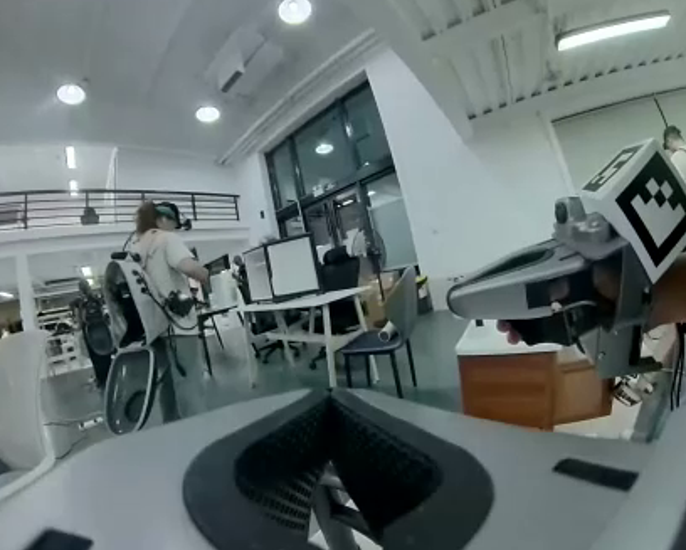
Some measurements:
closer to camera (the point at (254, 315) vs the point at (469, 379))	The point at (469, 379)
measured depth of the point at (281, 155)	5.81m
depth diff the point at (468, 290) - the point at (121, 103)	-3.34m
